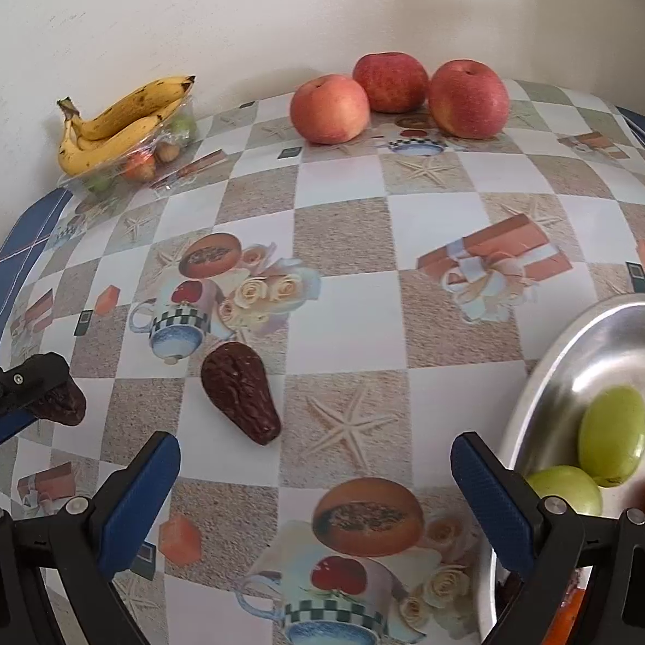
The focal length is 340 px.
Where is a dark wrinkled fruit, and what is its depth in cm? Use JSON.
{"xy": [234, 373], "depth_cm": 15.4}
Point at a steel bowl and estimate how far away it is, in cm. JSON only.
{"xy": [570, 375], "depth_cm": 12.6}
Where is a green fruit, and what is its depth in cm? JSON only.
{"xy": [570, 484], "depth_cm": 9.2}
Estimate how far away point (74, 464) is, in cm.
18.3
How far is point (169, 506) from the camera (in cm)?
15.8
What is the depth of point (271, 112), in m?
0.321
